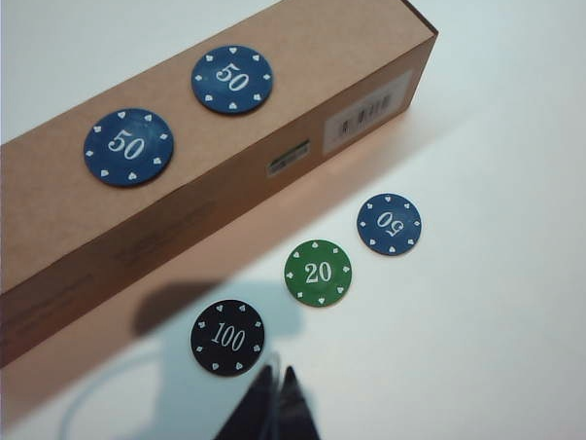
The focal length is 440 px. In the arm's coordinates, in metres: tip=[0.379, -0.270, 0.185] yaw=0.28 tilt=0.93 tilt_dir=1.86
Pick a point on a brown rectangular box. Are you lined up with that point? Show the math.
Brown rectangular box: at (320, 41)
Going straight down, the gripper lands at: (301, 397)
Gap right in the picture ≈ 0.005 m
Gap up in the picture ≈ 0.167 m
Picture right, in the arm's axes = (cos(yaw), sin(yaw)) = (cos(0.28), sin(0.28)) = (0.961, 0.276)
Picture up, in the arm's axes = (-sin(yaw), cos(yaw)) = (-0.276, 0.961)
Move = gap right * picture right + gap up * picture up = 0.005 * (0.961, 0.276) + 0.167 * (-0.276, 0.961) = (-0.041, 0.162) m
Target = tip + move = (0.379, -0.270) + (-0.041, 0.162) = (0.338, -0.108) m
Distance to move = sqrt((-0.041)^2 + 0.162^2) = 0.167 m
Lined up (within 0.02 m)? 0.167 >= 0.02, so no
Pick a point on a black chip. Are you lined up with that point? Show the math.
Black chip: at (227, 338)
Going straight down, the gripper lands at: (301, 397)
Gap right in the picture ≈ -0.041 m
Gap up in the picture ≈ 0.028 m
Picture right, in the arm's axes = (cos(yaw), sin(yaw)) = (cos(0.28), sin(0.28)) = (0.961, 0.276)
Picture up, in the arm's axes = (-sin(yaw), cos(yaw)) = (-0.276, 0.961)
Move = gap right * picture right + gap up * picture up = -0.041 * (0.961, 0.276) + 0.028 * (-0.276, 0.961) = (-0.047, 0.016) m
Target = tip + move = (0.379, -0.270) + (-0.047, 0.016) = (0.332, -0.254) m
Distance to move = sqrt((-0.047)^2 + 0.016^2) = 0.050 m
Lined up (within 0.02 m)? 0.050 >= 0.02, so no
